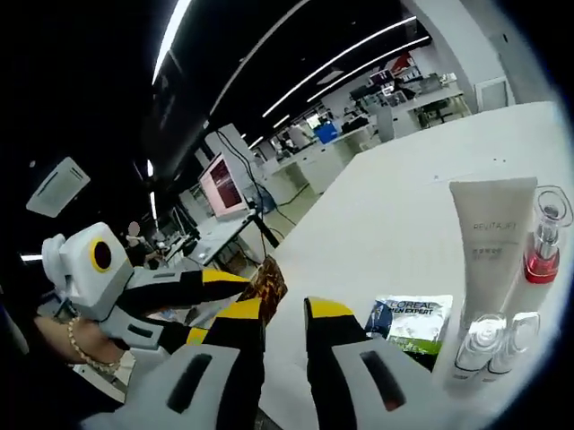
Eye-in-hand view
The point at 336,122 farther than the point at 205,129 by (centimeters)? Format: JSON

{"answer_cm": 222.2}

Could you estimate how far the point at 346,254 is from the camera (centimeters)? Format: JSON

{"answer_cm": 38.8}

What's the distance between the green sachet at 414,321 and the point at 346,254 (centimeters)? Format: JSON

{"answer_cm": 22.6}

From the camera's viewpoint, is the point at 334,172 closer in than the point at 439,289? Format: JSON

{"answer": false}

From this vantage point, how far off is the green sachet at 414,321 (centimeters)? Format: JSON

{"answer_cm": 16.9}

Give the depth of the point at 373,100 relative to the camera. I need it in centimeters. Format: JSON

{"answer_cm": 400.3}

How distant is the point at 439,289 from the point at 336,122 (centimeters)? Format: JSON

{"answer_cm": 305.1}

Estimate the camera's range to the point at 370,321. I need it in centimeters. Format: JSON

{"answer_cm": 21.6}

